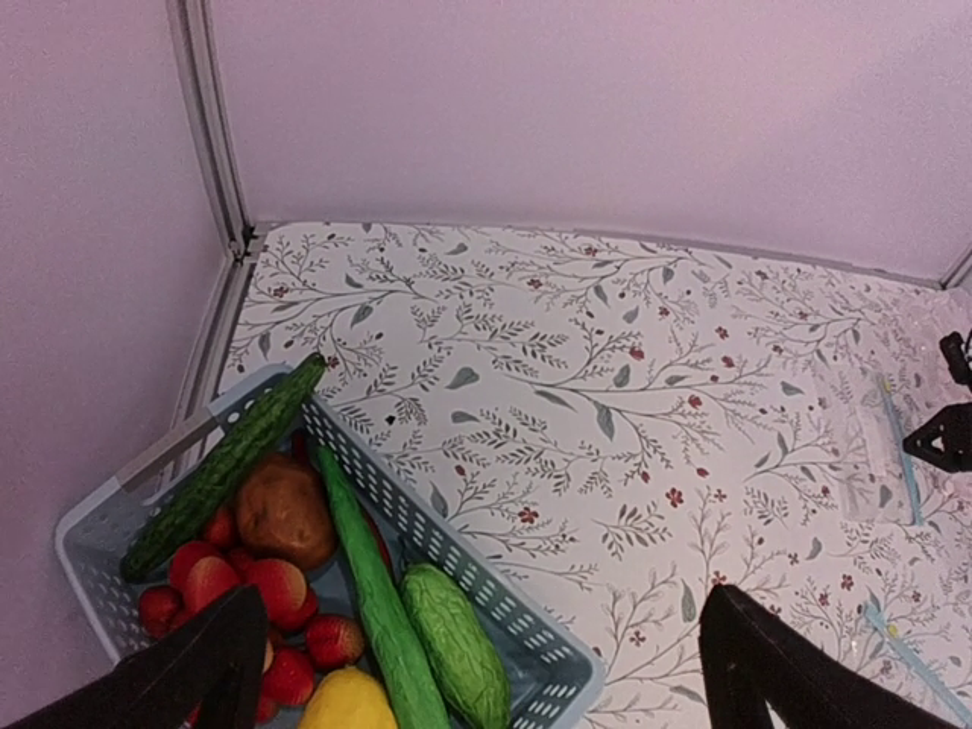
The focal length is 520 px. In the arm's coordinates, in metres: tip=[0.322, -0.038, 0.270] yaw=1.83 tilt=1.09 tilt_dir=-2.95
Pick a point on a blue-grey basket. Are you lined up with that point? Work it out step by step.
Blue-grey basket: pixel (555, 675)
Where the gripper would land, going straight down: (437, 667)
Gap right in the picture: about 0.078 m
Gap up in the picture: about -0.005 m
Picture right, in the arm's axes = (cos(yaw), sin(yaw)) = (cos(1.83), sin(1.83)) = (-0.256, 0.967)
Picture up, in the arm's axes = (-sin(yaw), cos(yaw)) = (-0.967, -0.256)
Move = gap right * picture right + gap up * picture up = 0.078 * (-0.256, 0.967) + (-0.005) * (-0.967, -0.256) = (-0.015, 0.077) m
Target = tip + move = (0.322, -0.038) + (-0.015, 0.077) = (0.307, 0.039) m
Distance to move = sqrt((-0.015)^2 + 0.077^2) = 0.078 m
Lined up (within 0.02 m)? 0.078 >= 0.02, so no
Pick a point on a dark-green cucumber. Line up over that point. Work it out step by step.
Dark-green cucumber: pixel (265, 424)
Where the gripper would land, going straight down: (437, 667)
Gap right in the picture: about -0.116 m
Gap up in the picture: about 0.133 m
Picture right, in the arm's axes = (cos(yaw), sin(yaw)) = (cos(1.83), sin(1.83)) = (-0.256, 0.967)
Picture up, in the arm's axes = (-sin(yaw), cos(yaw)) = (-0.967, -0.256)
Move = gap right * picture right + gap up * picture up = -0.116 * (-0.256, 0.967) + 0.133 * (-0.967, -0.256) = (-0.099, -0.146) m
Target = tip + move = (0.322, -0.038) + (-0.099, -0.146) = (0.223, -0.184) m
Distance to move = sqrt((-0.099)^2 + (-0.146)^2) = 0.176 m
Already lined up (within 0.02 m)? 0.176 >= 0.02, so no
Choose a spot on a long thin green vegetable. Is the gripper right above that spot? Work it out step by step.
Long thin green vegetable: pixel (413, 691)
Where the gripper would land, going straight down: (437, 667)
Gap right in the picture: about -0.014 m
Gap up in the picture: about -0.017 m
Picture right, in the arm's axes = (cos(yaw), sin(yaw)) = (cos(1.83), sin(1.83)) = (-0.256, 0.967)
Picture up, in the arm's axes = (-sin(yaw), cos(yaw)) = (-0.967, -0.256)
Move = gap right * picture right + gap up * picture up = -0.014 * (-0.256, 0.967) + (-0.017) * (-0.967, -0.256) = (0.020, -0.009) m
Target = tip + move = (0.322, -0.038) + (0.020, -0.009) = (0.342, -0.047) m
Distance to move = sqrt(0.020^2 + (-0.009)^2) = 0.022 m
Lined up (within 0.02 m)? 0.022 >= 0.02, so no
